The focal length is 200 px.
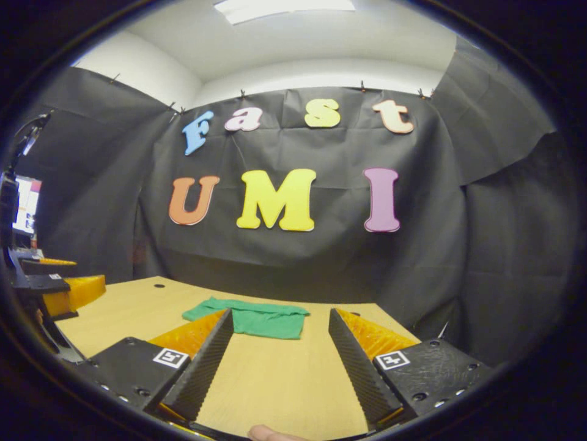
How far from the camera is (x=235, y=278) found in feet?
2.114

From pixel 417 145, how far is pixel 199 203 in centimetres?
85.5

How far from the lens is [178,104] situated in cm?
73.4

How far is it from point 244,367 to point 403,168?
736 mm

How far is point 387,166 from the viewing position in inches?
22.55

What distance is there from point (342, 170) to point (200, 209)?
0.532 meters

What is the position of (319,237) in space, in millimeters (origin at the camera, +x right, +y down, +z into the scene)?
(80, 60, 594)

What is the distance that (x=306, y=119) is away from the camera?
618mm

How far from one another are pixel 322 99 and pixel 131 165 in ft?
2.829

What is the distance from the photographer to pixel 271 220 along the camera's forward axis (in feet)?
2.069

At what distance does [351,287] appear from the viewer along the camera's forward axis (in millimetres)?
580

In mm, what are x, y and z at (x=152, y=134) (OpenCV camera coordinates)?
(-700, -502, 699)

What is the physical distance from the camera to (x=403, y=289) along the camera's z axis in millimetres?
545

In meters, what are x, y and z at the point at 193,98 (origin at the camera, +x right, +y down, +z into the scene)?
(-0.537, -0.769, 0.769)

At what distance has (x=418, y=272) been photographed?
53.5cm

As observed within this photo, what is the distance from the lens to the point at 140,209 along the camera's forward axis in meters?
0.706

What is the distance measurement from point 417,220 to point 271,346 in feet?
1.935

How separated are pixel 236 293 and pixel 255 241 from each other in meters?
0.240
